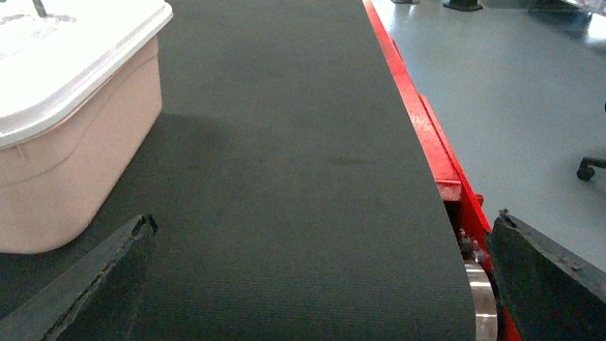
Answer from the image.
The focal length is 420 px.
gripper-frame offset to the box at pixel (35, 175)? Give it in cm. 19.4 left, then 11.0 down, then 16.9 forward
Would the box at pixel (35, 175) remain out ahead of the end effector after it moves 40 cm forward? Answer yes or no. no
